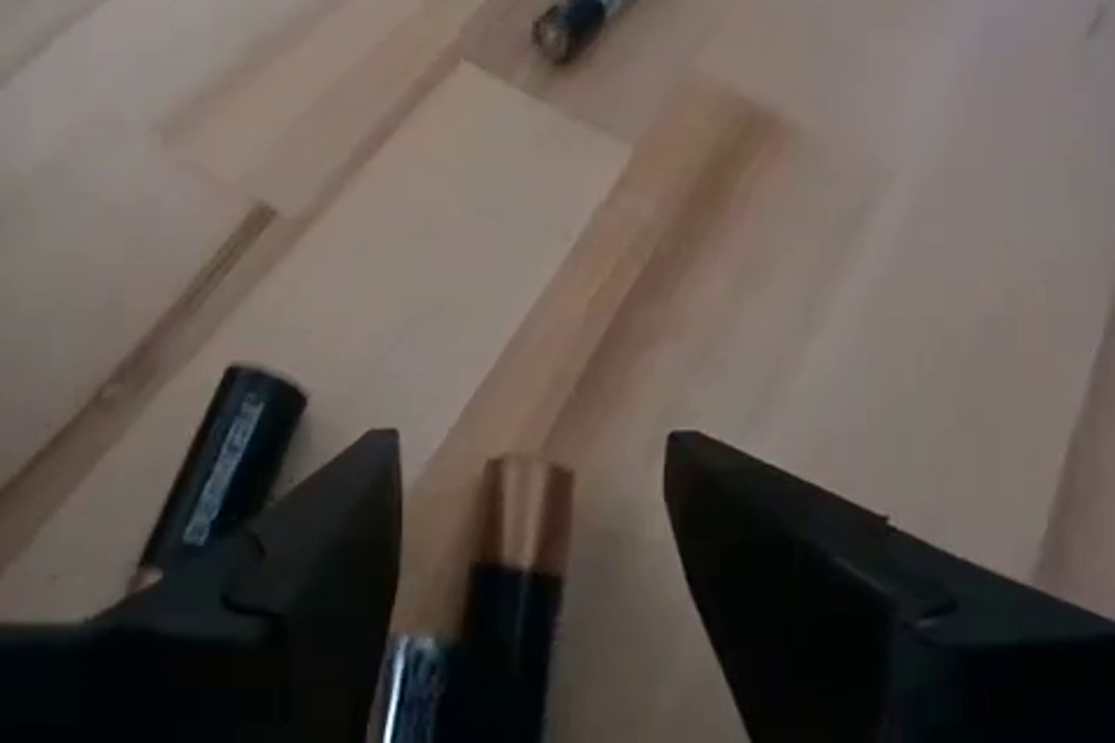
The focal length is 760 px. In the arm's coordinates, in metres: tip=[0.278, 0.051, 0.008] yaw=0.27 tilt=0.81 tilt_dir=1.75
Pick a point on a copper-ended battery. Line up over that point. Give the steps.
Copper-ended battery: at (495, 602)
Going straight down, the gripper lands at: (523, 480)
Gap right in the picture ≈ -0.005 m
Gap up in the picture ≈ -0.018 m
Picture right, in the arm's axes = (cos(yaw), sin(yaw)) = (cos(0.27), sin(0.27)) = (0.964, 0.267)
Picture up, in the arm's axes = (-sin(yaw), cos(yaw)) = (-0.267, 0.964)
Move = gap right · picture right + gap up · picture up = -0.005 · (0.964, 0.267) + (-0.018) · (-0.267, 0.964) = (0.000, -0.019) m
Goal = tip + move = (0.278, 0.051) + (0.000, -0.019) = (0.278, 0.032) m
Length of the move = √(0.000² + (-0.019)²) = 0.019 m
Already lined up (within 0.02 m)? 0.019 < 0.02, so yes
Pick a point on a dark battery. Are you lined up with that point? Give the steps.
Dark battery: at (221, 465)
Going straight down, the gripper lands at: (523, 480)
Gap right in the picture ≈ -0.046 m
Gap up in the picture ≈ 0.000 m
Picture right, in the arm's axes = (cos(yaw), sin(yaw)) = (cos(0.27), sin(0.27)) = (0.964, 0.267)
Picture up, in the arm's axes = (-sin(yaw), cos(yaw)) = (-0.267, 0.964)
Move = gap right · picture right + gap up · picture up = -0.046 · (0.964, 0.267) + 0.000 · (-0.267, 0.964) = (-0.044, -0.012) m
Goal = tip + move = (0.278, 0.051) + (-0.044, -0.012) = (0.234, 0.039) m
Length of the move = √((-0.044)² + (-0.012)²) = 0.046 m
Lined up (within 0.02 m)? 0.046 ≥ 0.02, so no
